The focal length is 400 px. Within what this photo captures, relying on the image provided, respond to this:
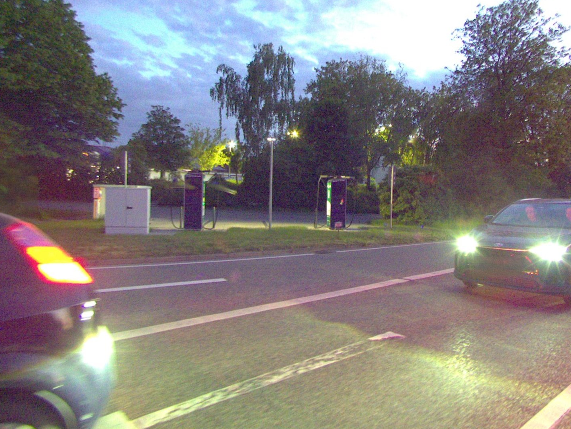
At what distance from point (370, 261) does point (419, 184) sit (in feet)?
46.7

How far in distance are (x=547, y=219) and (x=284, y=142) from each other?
3013 centimetres

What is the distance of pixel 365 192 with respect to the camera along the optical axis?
139 feet

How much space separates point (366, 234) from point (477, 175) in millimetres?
13807

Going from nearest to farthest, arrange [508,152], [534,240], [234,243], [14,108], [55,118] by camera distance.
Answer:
[534,240] < [234,243] < [55,118] < [14,108] < [508,152]

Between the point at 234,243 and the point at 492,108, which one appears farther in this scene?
the point at 492,108

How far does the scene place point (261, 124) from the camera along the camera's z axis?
106ft

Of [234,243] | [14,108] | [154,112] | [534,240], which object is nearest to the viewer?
[534,240]

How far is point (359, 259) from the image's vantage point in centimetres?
1007

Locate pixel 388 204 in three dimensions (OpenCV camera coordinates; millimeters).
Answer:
(5914, -547, 22650)

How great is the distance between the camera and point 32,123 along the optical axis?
2199 cm

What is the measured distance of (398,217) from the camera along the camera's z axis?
22.6 m

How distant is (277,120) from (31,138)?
19.4 m

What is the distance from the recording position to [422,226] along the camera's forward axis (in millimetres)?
20801

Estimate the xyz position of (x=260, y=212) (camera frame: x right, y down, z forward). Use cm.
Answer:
(-195, -14, 3182)

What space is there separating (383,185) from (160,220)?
12976 millimetres

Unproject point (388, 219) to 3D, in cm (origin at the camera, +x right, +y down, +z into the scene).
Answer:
(588, 28, 2254)

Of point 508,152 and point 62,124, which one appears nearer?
point 62,124

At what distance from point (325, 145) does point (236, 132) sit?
8.15m

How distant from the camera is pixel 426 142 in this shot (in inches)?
2049

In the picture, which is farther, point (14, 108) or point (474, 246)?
point (14, 108)

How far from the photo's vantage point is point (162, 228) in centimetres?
1649

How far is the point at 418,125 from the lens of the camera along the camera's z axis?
57.8 meters
